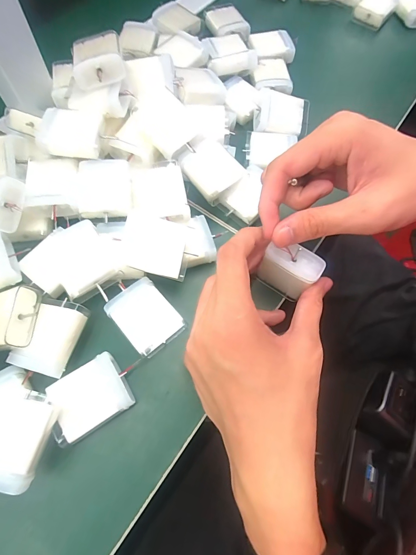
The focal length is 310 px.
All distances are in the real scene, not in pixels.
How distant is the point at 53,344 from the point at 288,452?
0.543ft

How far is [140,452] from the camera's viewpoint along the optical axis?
20.9 cm

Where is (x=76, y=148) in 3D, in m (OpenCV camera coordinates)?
(-0.110, -0.108, 0.257)

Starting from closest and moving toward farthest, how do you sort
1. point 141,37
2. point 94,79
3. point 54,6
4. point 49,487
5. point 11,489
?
point 11,489, point 49,487, point 94,79, point 141,37, point 54,6

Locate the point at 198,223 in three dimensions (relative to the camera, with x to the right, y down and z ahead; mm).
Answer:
(-8, -47, 263)

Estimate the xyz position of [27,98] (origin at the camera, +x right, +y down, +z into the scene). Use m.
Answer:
(-0.174, -0.173, 0.297)

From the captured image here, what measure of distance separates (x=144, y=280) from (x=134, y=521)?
0.520 feet

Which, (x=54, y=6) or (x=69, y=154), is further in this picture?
(x=54, y=6)

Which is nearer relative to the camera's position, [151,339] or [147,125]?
[151,339]

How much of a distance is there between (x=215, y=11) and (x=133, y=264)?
36.4 centimetres

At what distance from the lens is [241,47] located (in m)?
0.368

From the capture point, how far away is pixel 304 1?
430mm

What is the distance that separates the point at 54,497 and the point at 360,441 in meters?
0.273

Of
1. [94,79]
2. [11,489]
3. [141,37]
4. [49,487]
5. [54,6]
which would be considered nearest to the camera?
[11,489]

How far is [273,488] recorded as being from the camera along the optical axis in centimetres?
17.2

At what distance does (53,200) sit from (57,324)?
0.099 m

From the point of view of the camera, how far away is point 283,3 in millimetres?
431

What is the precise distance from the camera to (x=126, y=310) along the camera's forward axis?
0.765 feet

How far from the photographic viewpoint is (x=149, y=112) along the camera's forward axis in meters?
0.269

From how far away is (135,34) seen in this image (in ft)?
1.208

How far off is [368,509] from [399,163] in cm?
28.7

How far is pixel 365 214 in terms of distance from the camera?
0.192 metres
